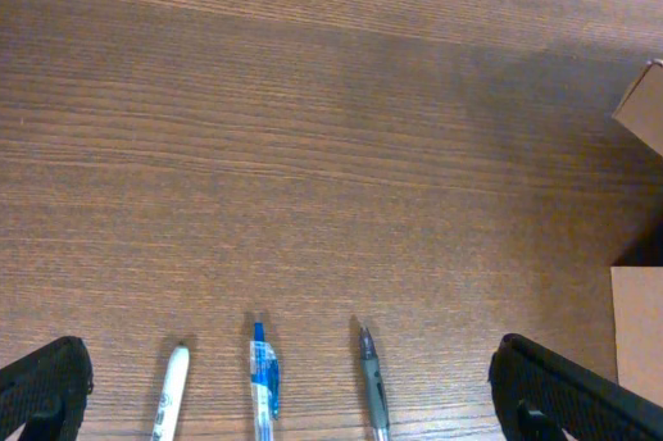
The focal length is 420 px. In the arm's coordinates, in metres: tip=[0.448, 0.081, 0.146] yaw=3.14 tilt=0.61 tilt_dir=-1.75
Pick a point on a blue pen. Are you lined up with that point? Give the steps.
Blue pen: pixel (263, 357)
Where the gripper would land if lowered straight down: (262, 304)
Error right in the picture ≈ 0.001 m
Error up in the picture ≈ -0.028 m
Picture right, in the arm's axes = (cos(yaw), sin(yaw)) = (cos(3.14), sin(3.14)) = (-1.000, 0.002)
Picture up, in the arm's axes = (-sin(yaw), cos(yaw)) = (-0.002, -1.000)
Move = error right × picture right + error up × picture up = 0.001 × (-1.000, 0.002) + (-0.028) × (-0.002, -1.000) = (-0.001, 0.028) m
Goal = tip + move = (0.448, 0.081) + (-0.001, 0.028) = (0.447, 0.109) m
Length of the move = √((-0.001)² + 0.028²) = 0.028 m
Lined up (within 0.02 m)? 0.028 ≥ 0.02, so no
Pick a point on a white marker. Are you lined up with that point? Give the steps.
White marker: pixel (177, 363)
Where the gripper would land if lowered straight down: (262, 304)
Error right in the picture ≈ -0.047 m
Error up in the picture ≈ -0.031 m
Picture right, in the arm's axes = (cos(yaw), sin(yaw)) = (cos(3.14), sin(3.14)) = (-1.000, 0.002)
Picture up, in the arm's axes = (-sin(yaw), cos(yaw)) = (-0.002, -1.000)
Move = error right × picture right + error up × picture up = -0.047 × (-1.000, 0.002) + (-0.031) × (-0.002, -1.000) = (0.047, 0.031) m
Goal = tip + move = (0.448, 0.081) + (0.047, 0.031) = (0.495, 0.112) m
Length of the move = √(0.047² + 0.031²) = 0.056 m
Lined up (within 0.02 m)? 0.056 ≥ 0.02, so no
